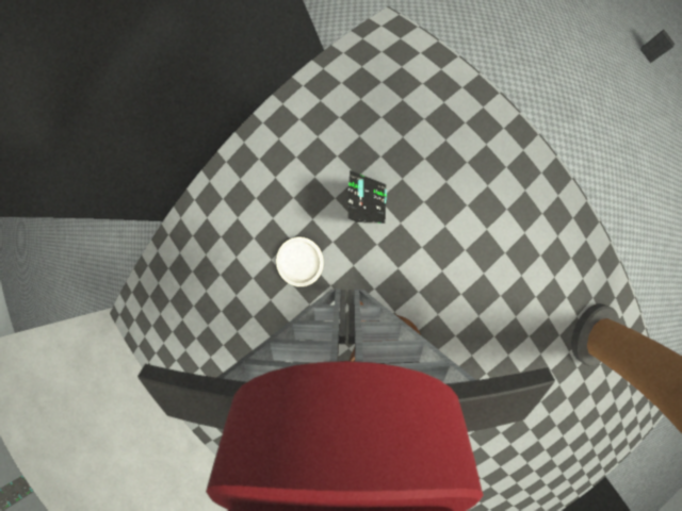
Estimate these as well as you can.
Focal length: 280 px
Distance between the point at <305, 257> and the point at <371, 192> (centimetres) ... 11.3 centimetres
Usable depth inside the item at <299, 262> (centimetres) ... 0.8 centimetres
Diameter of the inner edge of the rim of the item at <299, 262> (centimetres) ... 5.2 centimetres
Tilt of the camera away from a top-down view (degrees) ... 11 deg
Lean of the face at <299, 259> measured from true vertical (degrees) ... 90 deg
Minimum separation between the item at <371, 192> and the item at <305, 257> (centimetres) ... 5.3 centimetres
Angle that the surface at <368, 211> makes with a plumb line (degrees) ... 26 deg
